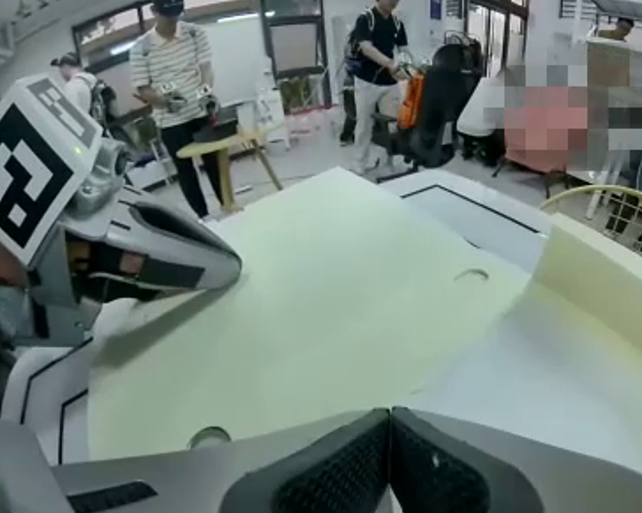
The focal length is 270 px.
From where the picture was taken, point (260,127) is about 1.3 metres away.
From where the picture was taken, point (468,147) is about 2.7 metres away.
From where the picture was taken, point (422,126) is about 1.5 metres away.
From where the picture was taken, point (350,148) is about 3.3 metres away.
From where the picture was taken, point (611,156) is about 1.1 metres away.
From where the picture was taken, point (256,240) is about 0.3 metres away.
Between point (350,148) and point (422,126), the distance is 1.8 metres.
